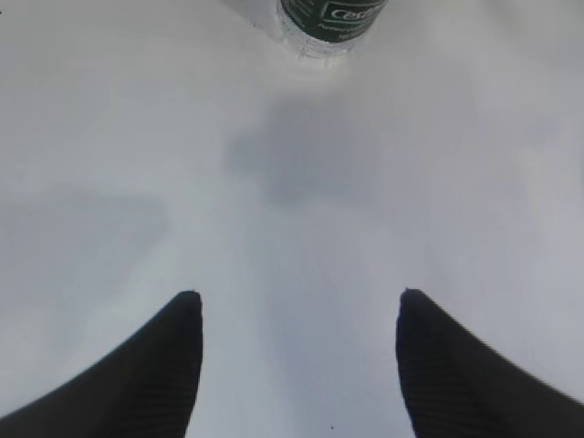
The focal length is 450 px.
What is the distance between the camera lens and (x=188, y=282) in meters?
0.231

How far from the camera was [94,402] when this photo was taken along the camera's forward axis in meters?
0.070

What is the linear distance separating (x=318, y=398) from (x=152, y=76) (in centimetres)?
19.0

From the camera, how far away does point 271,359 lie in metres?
0.236

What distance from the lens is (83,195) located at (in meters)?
0.224

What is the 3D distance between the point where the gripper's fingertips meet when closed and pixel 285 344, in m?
0.125

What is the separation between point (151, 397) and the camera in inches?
3.24

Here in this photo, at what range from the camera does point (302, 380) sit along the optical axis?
239 mm

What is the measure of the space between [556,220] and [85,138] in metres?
0.268

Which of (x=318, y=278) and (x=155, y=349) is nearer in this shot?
(x=155, y=349)

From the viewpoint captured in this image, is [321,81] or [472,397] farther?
[321,81]

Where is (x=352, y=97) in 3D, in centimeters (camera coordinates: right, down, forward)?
(3.4, -6.0, 25.2)

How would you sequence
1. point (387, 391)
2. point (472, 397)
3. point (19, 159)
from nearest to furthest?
point (472, 397) → point (19, 159) → point (387, 391)

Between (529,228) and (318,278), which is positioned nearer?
(318,278)

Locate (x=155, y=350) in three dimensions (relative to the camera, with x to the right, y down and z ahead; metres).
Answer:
(-0.026, 0.028, 0.087)

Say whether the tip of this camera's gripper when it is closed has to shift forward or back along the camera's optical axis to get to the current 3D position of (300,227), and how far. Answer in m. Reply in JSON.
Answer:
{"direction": "forward", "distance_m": 0.122}

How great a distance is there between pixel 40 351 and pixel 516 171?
0.898 ft

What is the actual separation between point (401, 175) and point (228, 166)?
97 mm

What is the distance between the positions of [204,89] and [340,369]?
0.166m

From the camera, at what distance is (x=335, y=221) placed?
24.6 cm

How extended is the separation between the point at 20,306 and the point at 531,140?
0.956 feet

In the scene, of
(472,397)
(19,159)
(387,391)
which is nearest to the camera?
(472,397)

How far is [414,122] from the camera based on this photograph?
0.258 metres

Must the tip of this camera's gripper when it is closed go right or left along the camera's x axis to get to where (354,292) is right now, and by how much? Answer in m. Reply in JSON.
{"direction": "right", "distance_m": 0.032}

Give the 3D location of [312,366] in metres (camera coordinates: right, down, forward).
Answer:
(0.011, 0.086, 0.240)

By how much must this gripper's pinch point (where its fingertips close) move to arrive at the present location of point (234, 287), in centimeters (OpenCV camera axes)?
(-3.2, 1.2, 11.4)

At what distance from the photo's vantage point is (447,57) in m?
0.264
